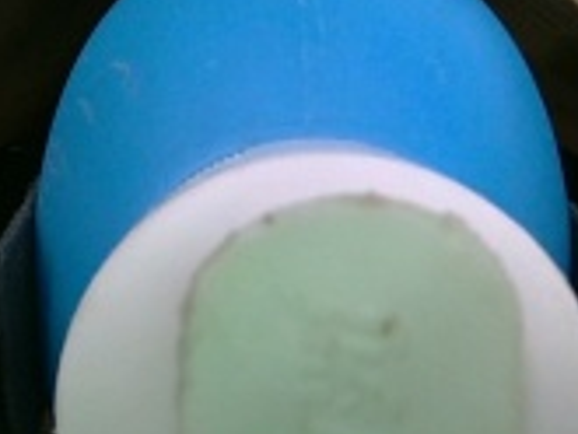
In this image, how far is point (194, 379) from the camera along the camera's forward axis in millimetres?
61

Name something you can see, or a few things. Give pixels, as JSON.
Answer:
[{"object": "blue bottle", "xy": [292, 120]}]

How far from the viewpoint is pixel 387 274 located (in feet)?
0.20

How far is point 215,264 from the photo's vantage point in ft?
0.20

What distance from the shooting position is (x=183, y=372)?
6.1 cm

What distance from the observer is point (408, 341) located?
61 mm

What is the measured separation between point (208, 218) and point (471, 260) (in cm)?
2.1

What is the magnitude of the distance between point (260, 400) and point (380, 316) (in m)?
0.01

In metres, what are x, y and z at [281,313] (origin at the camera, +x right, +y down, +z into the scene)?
(-0.001, 0.007, 0.060)

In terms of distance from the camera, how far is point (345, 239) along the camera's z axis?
60mm

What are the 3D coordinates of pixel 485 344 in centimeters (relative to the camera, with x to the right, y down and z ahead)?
(1.5, 1.0, 6.2)

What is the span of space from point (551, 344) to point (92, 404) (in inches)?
1.49

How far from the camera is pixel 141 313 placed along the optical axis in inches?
2.45

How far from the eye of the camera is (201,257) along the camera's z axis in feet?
0.20

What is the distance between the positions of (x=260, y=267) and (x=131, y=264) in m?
0.01
